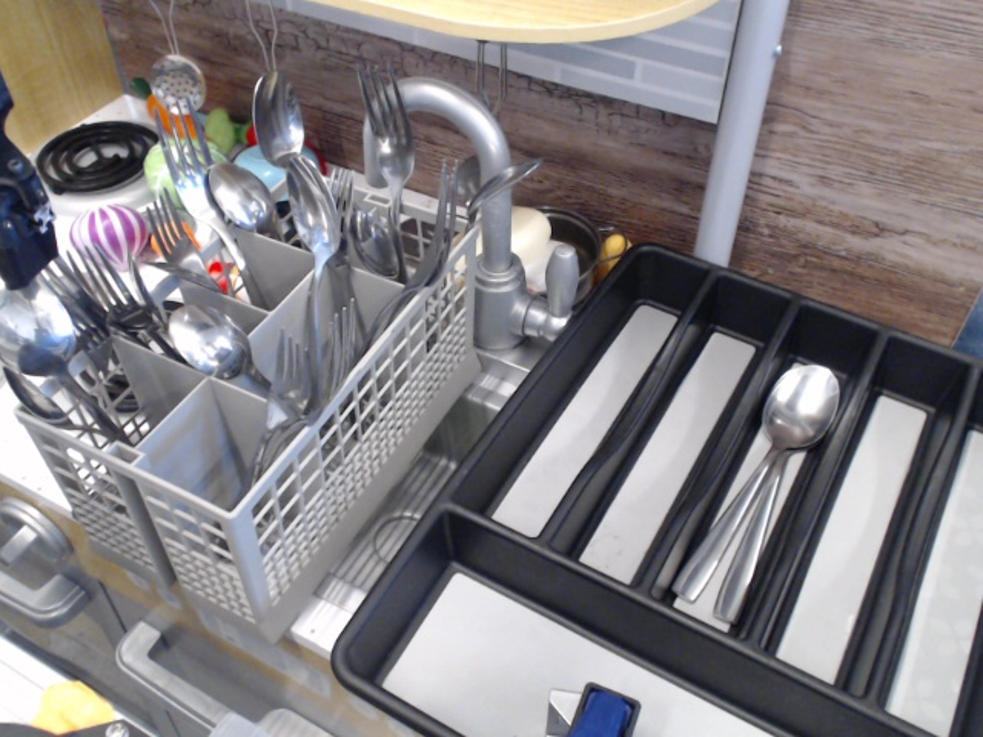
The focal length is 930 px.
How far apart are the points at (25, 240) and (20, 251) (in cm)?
1.4
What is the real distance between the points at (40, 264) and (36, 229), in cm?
4.1
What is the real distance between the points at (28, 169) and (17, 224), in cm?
2.8
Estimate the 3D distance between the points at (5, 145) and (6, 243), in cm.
4.0
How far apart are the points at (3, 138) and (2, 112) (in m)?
0.017
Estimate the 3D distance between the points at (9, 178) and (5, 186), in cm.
0.4
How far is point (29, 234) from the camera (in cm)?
39.7
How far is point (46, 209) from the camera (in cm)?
38.8
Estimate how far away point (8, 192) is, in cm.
38.0
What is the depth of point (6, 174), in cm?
37.1
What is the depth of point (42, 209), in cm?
38.5
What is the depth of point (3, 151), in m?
0.378
